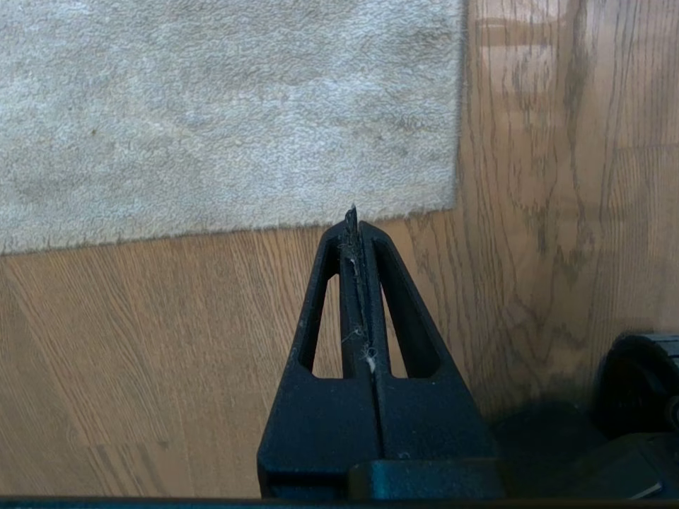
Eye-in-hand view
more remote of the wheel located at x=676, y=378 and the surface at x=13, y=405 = the surface at x=13, y=405
